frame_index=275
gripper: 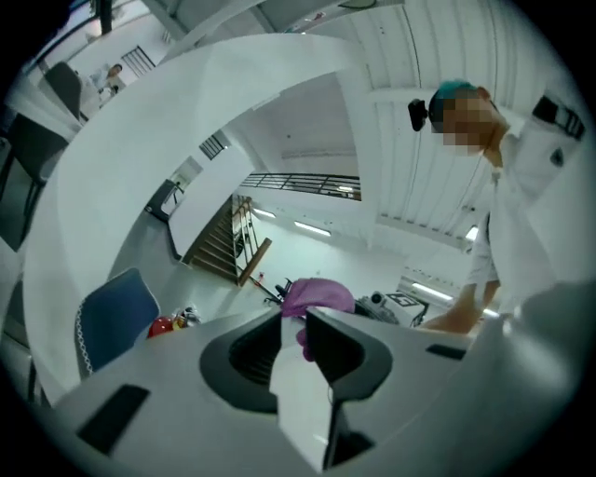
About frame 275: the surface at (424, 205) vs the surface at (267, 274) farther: The surface at (267, 274).
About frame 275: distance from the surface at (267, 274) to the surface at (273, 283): 0.34 metres.
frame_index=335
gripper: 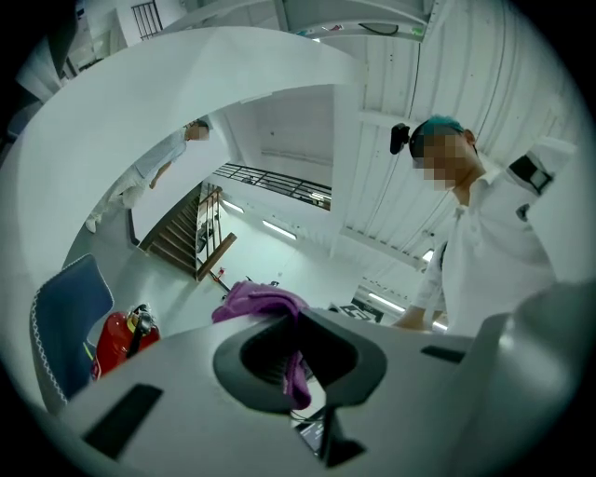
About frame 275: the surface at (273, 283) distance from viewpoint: 3.71 metres.
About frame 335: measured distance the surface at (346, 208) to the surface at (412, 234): 1.11 metres.
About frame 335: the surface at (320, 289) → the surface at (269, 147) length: 5.35 metres.
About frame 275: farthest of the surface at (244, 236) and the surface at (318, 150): The surface at (318, 150).
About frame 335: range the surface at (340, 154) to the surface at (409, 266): 2.26 metres.
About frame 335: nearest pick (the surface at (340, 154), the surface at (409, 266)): The surface at (340, 154).
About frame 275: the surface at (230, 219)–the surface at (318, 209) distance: 2.68 metres.
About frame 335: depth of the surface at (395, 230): 1.96 metres.
